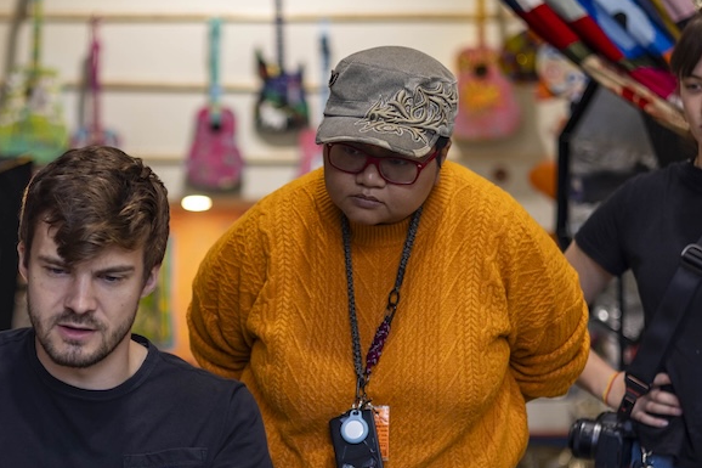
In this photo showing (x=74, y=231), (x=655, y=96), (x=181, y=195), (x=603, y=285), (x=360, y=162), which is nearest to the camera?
(x=74, y=231)

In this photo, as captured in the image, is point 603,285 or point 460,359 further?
point 603,285

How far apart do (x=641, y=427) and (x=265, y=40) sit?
3.89 m

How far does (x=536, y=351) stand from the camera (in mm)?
2565

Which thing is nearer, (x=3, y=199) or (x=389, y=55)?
(x=389, y=55)

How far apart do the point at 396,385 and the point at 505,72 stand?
13.2 ft

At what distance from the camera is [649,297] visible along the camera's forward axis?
284 centimetres

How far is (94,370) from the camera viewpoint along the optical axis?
207 centimetres

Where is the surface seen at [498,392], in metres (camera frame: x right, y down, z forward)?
(0.25, 0.26, 2.50)

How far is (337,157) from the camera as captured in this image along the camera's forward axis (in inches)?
93.8

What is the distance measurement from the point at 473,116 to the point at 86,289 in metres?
4.34

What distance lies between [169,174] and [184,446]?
4.33 metres

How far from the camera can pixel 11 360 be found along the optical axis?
2.10 meters

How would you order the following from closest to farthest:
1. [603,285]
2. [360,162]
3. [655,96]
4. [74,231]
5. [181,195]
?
[74,231] → [360,162] → [603,285] → [655,96] → [181,195]

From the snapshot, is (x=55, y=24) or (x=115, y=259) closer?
(x=115, y=259)

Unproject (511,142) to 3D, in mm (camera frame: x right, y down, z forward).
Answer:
(670, -379, 6308)

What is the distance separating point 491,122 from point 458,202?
373 centimetres

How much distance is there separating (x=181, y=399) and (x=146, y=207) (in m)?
0.28

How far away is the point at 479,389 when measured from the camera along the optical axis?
94.9 inches

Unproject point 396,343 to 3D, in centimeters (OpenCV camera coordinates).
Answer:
(7, 18, 243)

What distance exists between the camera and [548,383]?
8.54 ft

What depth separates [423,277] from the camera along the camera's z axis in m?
2.46

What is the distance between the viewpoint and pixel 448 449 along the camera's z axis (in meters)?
2.43
